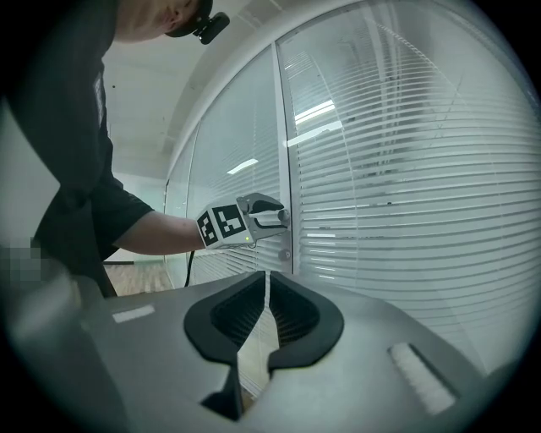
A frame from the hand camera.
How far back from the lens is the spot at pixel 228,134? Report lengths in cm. Maybe 63.0 centimeters.
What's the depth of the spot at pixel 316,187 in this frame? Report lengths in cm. Depth: 32.8 centimeters.
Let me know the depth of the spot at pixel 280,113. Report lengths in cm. 39.0 centimeters.
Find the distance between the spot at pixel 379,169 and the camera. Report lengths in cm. Around 22.8 centimeters.
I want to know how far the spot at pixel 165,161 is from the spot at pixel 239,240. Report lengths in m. Close to 3.488 meters.
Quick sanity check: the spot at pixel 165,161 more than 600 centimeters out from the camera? No
